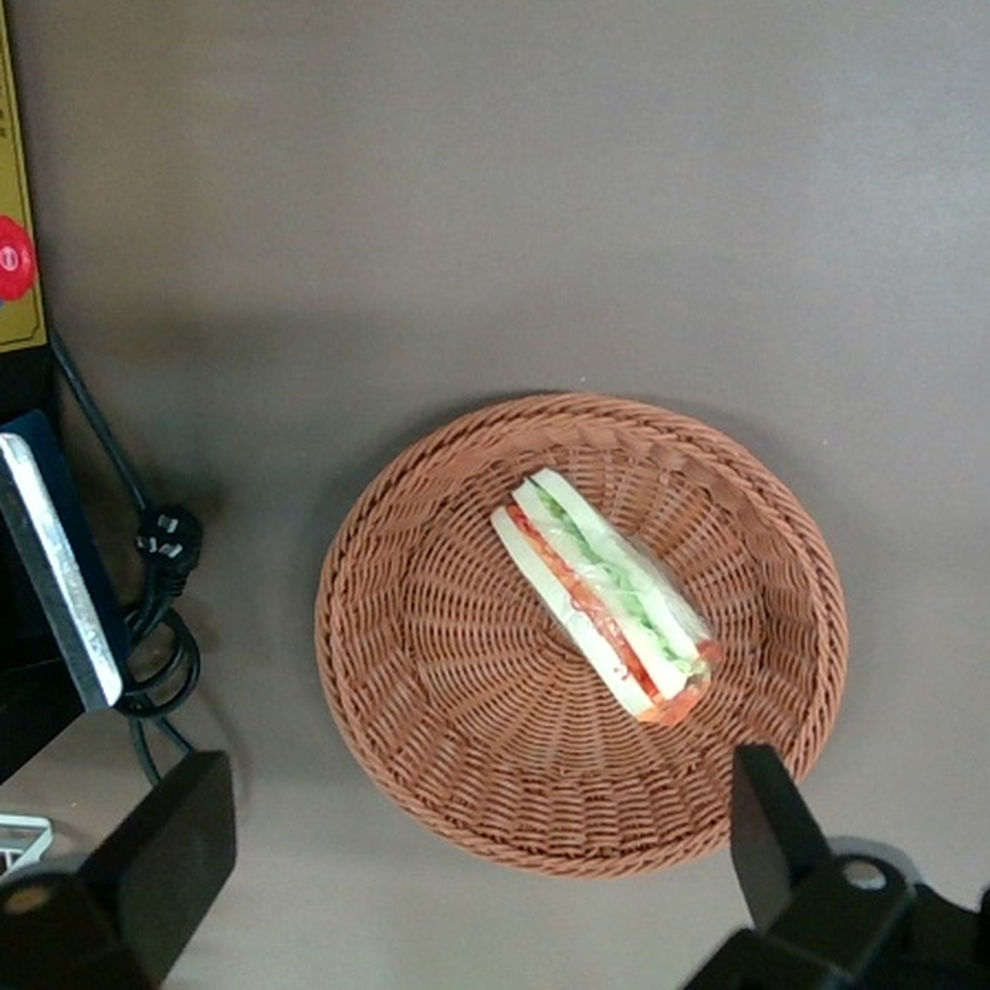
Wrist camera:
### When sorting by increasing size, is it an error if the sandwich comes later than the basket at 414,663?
Yes.

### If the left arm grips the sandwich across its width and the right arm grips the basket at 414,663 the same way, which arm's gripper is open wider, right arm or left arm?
Right arm.

